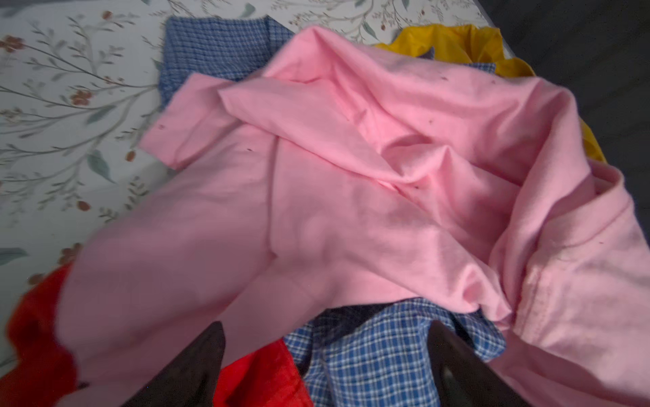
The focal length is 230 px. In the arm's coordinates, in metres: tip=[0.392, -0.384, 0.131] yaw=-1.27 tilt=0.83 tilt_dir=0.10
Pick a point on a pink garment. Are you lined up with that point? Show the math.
Pink garment: at (380, 175)
Going straight down, the gripper lands at: (309, 324)
Gap right in the picture ≈ 0.054 m
Gap up in the picture ≈ 0.092 m
Picture right, in the arm's axes = (cos(yaw), sin(yaw)) = (cos(-1.27), sin(-1.27)) = (0.296, -0.955)
Picture up, in the arm's axes = (-sin(yaw), cos(yaw)) = (0.955, 0.296)
Move = gap right × picture right + gap up × picture up = 0.054 × (0.296, -0.955) + 0.092 × (0.955, 0.296) = (0.104, -0.024) m
New position = tip + move = (0.392, -0.384) + (0.104, -0.024) = (0.496, -0.408) m
Distance to move = √(0.104² + (-0.024)²) = 0.107 m
Lined up (within 0.02 m)? 0.107 ≥ 0.02, so no
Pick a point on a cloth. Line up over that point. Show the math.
Cloth: at (360, 351)
Going straight down, the gripper lands at: (309, 324)
Gap right in the picture ≈ 0.032 m
Gap up in the picture ≈ -0.015 m
Picture right, in the arm's axes = (cos(yaw), sin(yaw)) = (cos(-1.27), sin(-1.27)) = (0.296, -0.955)
Picture up, in the arm's axes = (-sin(yaw), cos(yaw)) = (0.955, 0.296)
Move = gap right × picture right + gap up × picture up = 0.032 × (0.296, -0.955) + (-0.015) × (0.955, 0.296) = (-0.005, -0.035) m
New position = tip + move = (0.392, -0.384) + (-0.005, -0.035) = (0.387, -0.419) m
Distance to move = √((-0.005)² + (-0.035)²) = 0.035 m
Lined up before moving (within 0.02 m)? 0.035 ≥ 0.02, so no
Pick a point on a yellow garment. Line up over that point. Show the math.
Yellow garment: at (463, 44)
Going straight down, the gripper lands at: (309, 324)
Gap right in the picture ≈ 0.232 m
Gap up in the picture ≈ 0.333 m
Picture right, in the arm's axes = (cos(yaw), sin(yaw)) = (cos(-1.27), sin(-1.27)) = (0.296, -0.955)
Picture up, in the arm's axes = (-sin(yaw), cos(yaw)) = (0.955, 0.296)
Move = gap right × picture right + gap up × picture up = 0.232 × (0.296, -0.955) + 0.333 × (0.955, 0.296) = (0.387, -0.123) m
New position = tip + move = (0.392, -0.384) + (0.387, -0.123) = (0.779, -0.507) m
Distance to move = √(0.387² + (-0.123)²) = 0.406 m
Lined up before moving (within 0.02 m)? 0.406 ≥ 0.02, so no
